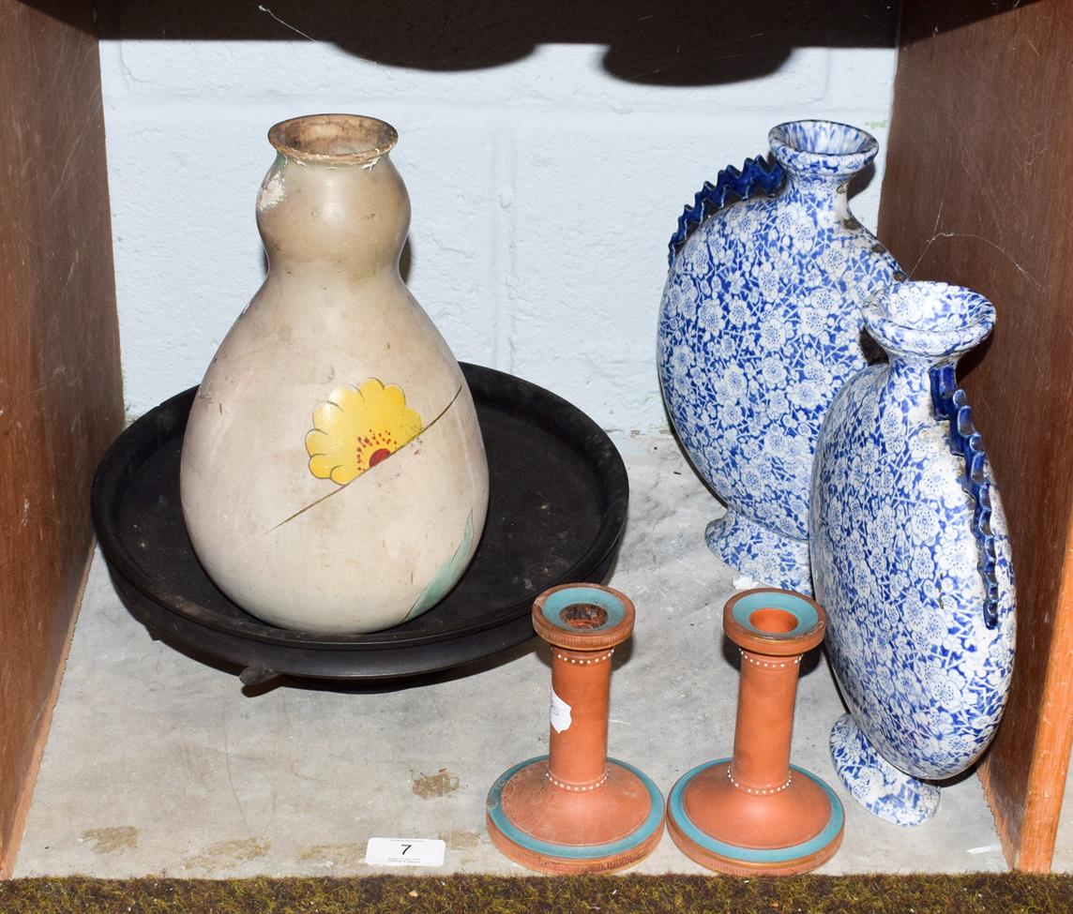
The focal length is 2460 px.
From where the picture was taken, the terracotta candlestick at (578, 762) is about 4.4 ft away.
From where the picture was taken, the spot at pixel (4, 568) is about 4.4 ft away.
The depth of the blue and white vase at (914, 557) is 4.2 ft.
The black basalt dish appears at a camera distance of 4.5 ft.
